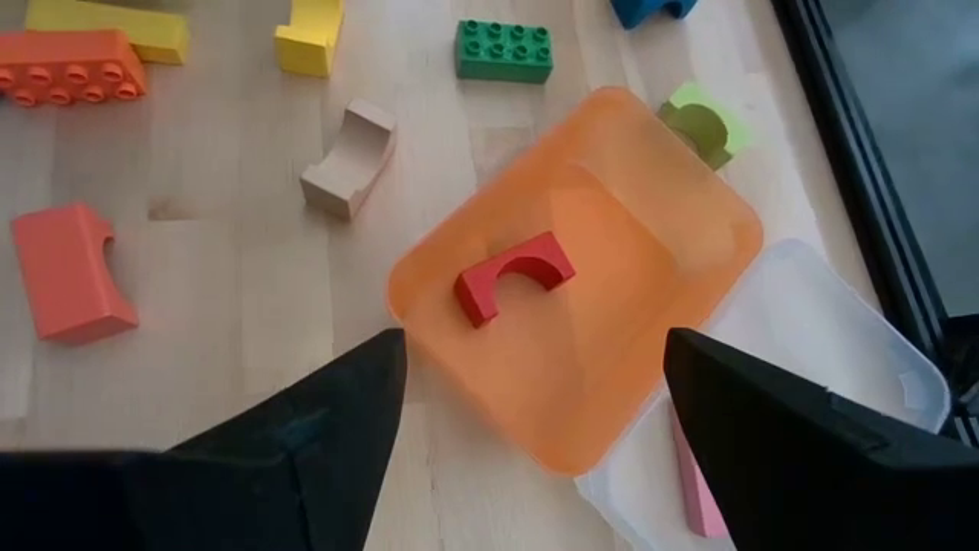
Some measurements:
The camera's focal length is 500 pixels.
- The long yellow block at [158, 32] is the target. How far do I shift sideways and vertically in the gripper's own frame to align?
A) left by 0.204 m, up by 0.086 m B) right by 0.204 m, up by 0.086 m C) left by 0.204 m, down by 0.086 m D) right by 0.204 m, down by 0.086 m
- A
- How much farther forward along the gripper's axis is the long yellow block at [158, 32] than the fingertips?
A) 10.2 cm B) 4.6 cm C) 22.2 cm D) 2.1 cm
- C
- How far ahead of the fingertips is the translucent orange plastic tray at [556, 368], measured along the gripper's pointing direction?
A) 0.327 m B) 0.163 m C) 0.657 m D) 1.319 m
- B
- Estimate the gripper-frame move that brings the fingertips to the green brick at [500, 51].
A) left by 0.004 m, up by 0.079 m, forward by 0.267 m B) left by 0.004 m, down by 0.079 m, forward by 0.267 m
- A
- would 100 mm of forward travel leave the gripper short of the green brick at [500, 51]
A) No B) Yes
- B
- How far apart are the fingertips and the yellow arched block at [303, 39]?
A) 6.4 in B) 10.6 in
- B
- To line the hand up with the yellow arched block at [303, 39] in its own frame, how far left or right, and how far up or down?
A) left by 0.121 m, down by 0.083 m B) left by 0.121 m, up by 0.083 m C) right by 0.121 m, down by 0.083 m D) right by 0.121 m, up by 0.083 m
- B
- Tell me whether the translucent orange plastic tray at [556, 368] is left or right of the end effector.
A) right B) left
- A
